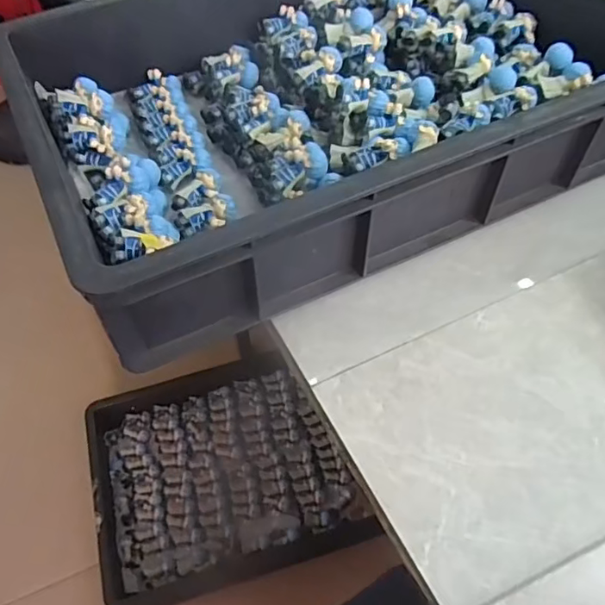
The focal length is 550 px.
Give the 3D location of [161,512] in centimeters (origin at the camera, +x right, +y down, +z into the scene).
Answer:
(-28.4, 42.1, 106.9)

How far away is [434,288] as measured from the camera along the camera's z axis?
0.509 metres

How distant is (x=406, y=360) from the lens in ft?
1.518

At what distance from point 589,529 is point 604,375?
128 mm

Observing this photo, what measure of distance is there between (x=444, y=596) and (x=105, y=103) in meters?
0.534

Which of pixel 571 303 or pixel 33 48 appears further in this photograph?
pixel 33 48

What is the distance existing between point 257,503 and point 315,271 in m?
0.737

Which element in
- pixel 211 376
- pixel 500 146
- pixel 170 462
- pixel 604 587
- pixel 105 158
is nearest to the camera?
pixel 604 587

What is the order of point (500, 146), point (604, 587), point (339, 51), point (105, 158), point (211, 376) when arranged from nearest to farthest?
point (604, 587), point (500, 146), point (105, 158), point (339, 51), point (211, 376)

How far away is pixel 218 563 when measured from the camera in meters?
1.016

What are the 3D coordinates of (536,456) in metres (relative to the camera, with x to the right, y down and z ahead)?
(0.171, 0.114, 0.413)

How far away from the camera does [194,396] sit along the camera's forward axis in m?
1.243

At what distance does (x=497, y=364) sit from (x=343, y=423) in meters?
0.139

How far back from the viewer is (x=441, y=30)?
62.4 cm

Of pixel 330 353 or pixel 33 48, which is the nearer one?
pixel 330 353

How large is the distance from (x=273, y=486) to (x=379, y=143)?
78.7cm

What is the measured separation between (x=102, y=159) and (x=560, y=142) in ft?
1.468

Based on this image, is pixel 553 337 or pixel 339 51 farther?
pixel 339 51

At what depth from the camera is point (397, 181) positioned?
1.394ft

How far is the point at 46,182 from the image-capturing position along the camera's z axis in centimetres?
41.0

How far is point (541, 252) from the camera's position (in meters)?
0.536

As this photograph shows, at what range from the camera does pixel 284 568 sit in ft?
3.385

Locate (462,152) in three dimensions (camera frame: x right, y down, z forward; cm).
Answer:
(12.4, -11.7, 44.0)
